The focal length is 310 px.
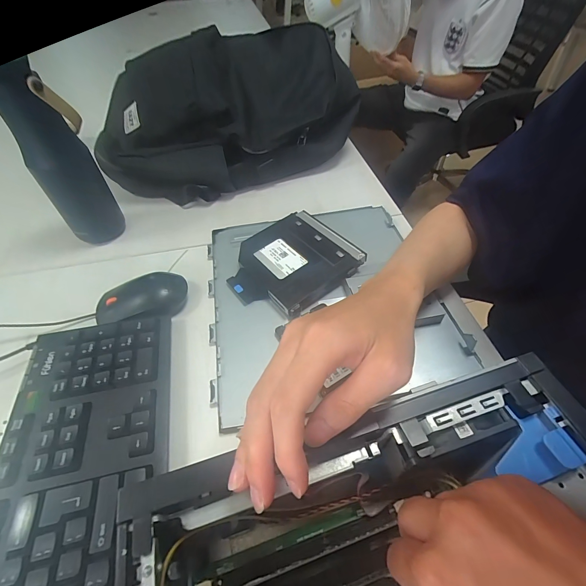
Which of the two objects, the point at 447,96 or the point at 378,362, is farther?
the point at 447,96

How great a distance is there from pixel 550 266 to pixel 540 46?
1561mm

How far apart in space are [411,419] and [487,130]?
157.5 cm

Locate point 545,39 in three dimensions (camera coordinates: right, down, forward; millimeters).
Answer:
(1000, -1005, 1226)

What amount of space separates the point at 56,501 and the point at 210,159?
1.481ft

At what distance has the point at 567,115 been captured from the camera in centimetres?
23.7

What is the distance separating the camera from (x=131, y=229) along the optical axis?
0.47 meters

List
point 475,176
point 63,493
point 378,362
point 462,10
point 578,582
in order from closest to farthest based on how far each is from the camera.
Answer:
1. point 578,582
2. point 378,362
3. point 63,493
4. point 475,176
5. point 462,10

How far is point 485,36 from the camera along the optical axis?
1020 millimetres

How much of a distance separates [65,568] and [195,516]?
108 millimetres

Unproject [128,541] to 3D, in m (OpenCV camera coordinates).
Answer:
(-0.088, 0.133, 0.165)

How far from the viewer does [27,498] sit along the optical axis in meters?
0.23

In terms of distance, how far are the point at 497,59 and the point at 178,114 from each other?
1.21 metres

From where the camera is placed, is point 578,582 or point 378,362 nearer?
point 578,582

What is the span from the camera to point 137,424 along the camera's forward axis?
0.27m

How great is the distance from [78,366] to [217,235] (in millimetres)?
241

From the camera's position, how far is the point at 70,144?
37.5cm

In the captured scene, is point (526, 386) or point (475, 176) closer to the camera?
point (526, 386)

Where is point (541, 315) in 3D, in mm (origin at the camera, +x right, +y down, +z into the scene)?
(250, 23, 311)

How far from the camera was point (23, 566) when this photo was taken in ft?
0.68

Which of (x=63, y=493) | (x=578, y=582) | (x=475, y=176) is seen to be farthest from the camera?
(x=475, y=176)

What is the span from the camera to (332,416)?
0.18 m

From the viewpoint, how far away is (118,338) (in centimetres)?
32.2
